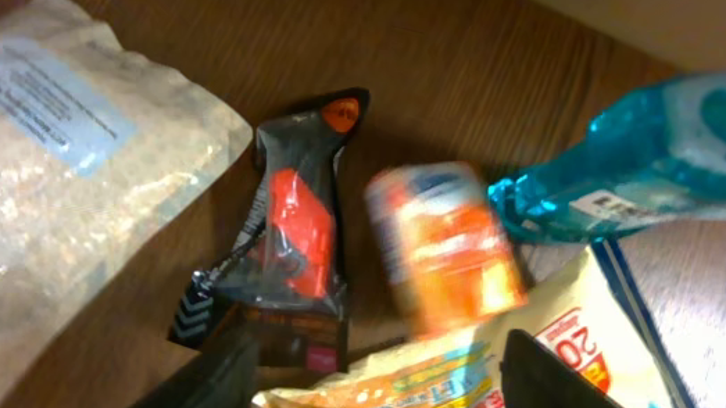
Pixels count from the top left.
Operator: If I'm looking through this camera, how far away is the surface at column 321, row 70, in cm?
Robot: Roughly 25.4 cm.
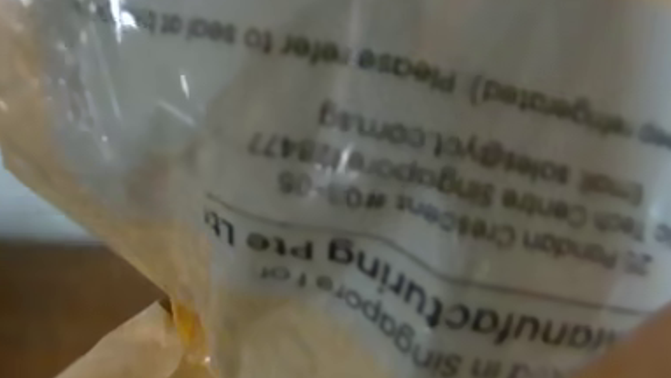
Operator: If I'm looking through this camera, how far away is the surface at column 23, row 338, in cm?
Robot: Roughly 51.9 cm.
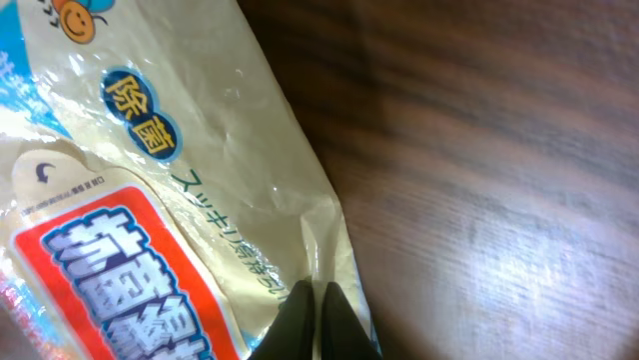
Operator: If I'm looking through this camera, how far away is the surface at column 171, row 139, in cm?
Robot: Roughly 7.6 cm.
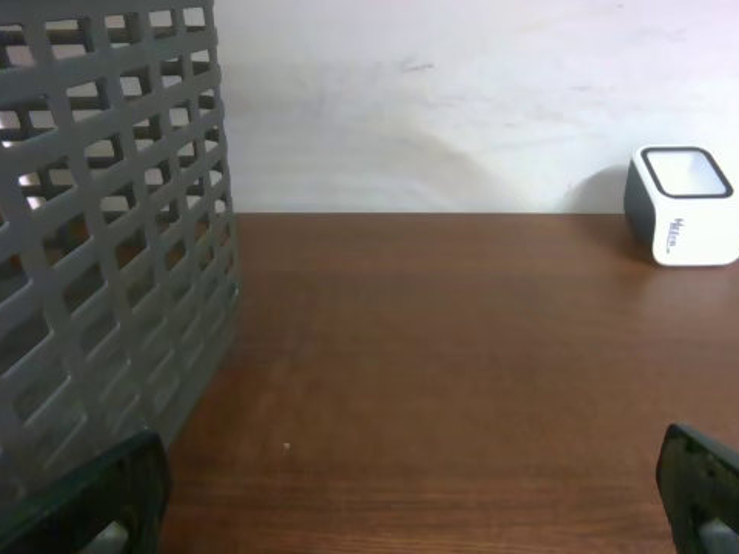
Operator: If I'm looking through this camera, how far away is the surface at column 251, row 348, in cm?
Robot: Roughly 41.0 cm.
